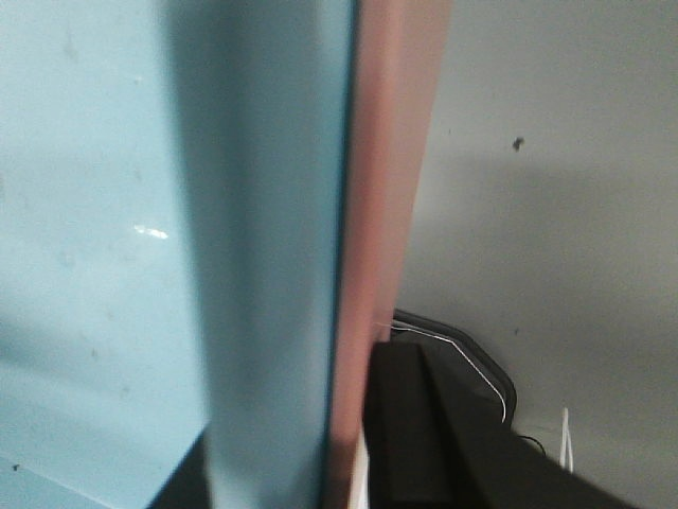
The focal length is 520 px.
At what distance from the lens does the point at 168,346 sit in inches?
7.10

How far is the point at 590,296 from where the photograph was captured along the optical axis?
92.0cm

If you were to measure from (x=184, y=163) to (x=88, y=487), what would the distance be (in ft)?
0.532

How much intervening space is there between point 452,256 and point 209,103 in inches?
40.24

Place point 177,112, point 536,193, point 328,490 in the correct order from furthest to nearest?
1. point 536,193
2. point 177,112
3. point 328,490

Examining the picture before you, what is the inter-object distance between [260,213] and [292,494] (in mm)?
48

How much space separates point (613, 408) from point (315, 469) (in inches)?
43.14

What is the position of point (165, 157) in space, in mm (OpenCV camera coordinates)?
(-51, -24, 157)

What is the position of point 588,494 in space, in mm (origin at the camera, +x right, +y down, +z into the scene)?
(32, 32, 67)

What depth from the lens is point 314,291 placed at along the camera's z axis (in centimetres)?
9.2

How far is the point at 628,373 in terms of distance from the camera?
0.982m

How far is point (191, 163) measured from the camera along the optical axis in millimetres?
168

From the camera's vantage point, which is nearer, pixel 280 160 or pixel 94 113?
pixel 280 160

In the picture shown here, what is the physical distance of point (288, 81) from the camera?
0.082 metres

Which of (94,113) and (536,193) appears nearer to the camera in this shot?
(94,113)

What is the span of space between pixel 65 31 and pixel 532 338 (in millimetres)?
980

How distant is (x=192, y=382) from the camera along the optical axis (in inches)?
7.34

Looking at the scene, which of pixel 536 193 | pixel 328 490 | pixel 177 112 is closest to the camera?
pixel 328 490

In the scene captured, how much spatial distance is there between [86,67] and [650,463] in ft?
5.029

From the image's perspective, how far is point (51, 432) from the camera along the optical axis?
0.220 m

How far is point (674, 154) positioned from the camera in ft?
2.988

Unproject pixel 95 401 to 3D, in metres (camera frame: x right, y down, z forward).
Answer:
(-0.092, 0.062, 0.201)
